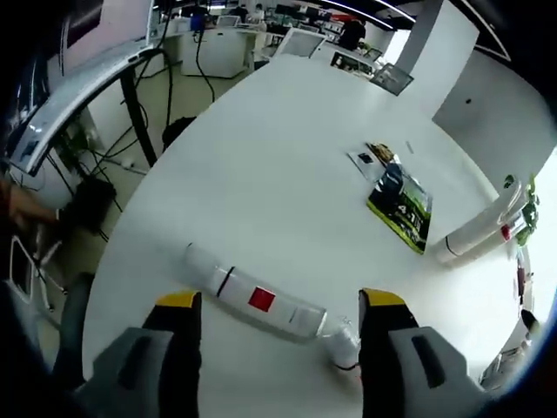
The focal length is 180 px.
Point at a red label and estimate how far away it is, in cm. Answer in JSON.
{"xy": [262, 300], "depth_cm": 11.9}
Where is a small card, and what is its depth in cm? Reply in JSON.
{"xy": [370, 158], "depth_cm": 27.7}
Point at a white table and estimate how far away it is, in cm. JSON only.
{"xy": [278, 166], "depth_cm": 22.7}
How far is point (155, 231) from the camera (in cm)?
15.3
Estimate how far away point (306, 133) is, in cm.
27.8
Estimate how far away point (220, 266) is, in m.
0.151
